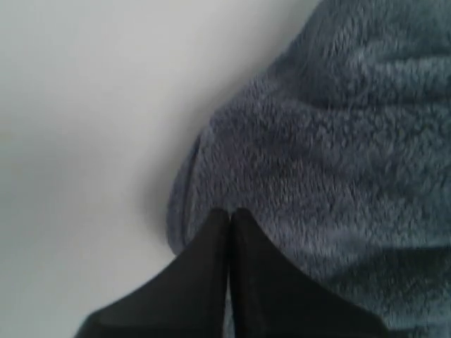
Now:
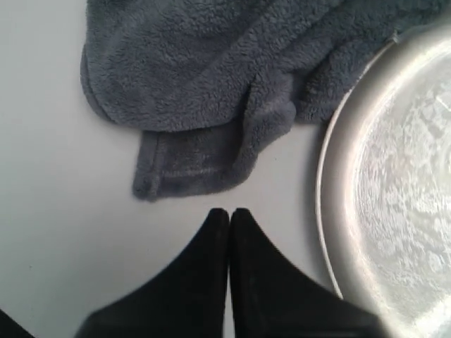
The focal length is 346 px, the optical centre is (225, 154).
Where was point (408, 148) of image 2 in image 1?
out of view
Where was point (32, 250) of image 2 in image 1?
out of view
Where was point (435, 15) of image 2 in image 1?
out of view
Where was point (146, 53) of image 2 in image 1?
[285, 234]
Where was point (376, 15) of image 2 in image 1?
out of view
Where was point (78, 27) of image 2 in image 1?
[160, 102]
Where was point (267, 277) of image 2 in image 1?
on the gripper
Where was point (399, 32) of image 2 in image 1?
out of view
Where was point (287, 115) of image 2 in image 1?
out of view
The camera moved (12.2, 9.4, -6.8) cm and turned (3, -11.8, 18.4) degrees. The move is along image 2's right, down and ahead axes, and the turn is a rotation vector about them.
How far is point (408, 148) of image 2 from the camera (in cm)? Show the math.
Match in image 1: out of view, so can't triangulate
Depth by eye ≈ 21.9 cm
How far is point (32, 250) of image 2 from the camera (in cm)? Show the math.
Match in image 1: out of view, so can't triangulate
Depth by eye ≈ 28.1 cm
